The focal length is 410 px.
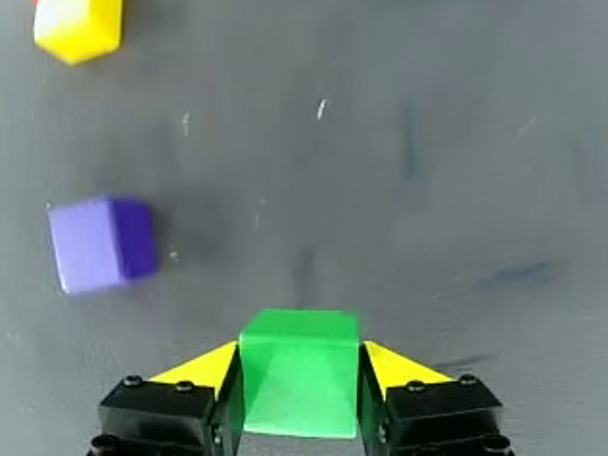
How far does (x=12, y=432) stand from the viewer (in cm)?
17.1

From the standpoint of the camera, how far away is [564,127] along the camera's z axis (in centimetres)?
14.4

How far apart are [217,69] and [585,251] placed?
0.176 meters

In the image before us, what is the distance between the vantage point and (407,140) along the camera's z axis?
0.492ft

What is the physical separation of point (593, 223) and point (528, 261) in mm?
38

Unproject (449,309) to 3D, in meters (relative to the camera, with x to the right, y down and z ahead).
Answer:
(0.057, 0.033, 0.151)

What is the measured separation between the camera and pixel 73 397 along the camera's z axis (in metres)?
0.165

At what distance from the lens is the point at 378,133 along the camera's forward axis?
5.93 inches

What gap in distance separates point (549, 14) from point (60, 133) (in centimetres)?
23.4

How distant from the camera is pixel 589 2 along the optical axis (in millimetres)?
140

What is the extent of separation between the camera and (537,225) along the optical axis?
14.7cm

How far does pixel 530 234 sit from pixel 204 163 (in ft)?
0.443

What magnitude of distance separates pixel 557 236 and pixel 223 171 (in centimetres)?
14.0

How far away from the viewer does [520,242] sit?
0.148 meters

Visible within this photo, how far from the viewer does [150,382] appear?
0.258 feet

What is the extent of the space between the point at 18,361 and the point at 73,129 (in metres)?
0.126

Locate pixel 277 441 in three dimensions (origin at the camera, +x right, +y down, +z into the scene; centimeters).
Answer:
(-1.2, 9.3, 15.8)

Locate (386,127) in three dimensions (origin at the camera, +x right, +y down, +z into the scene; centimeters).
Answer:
(3.2, -3.9, 15.0)
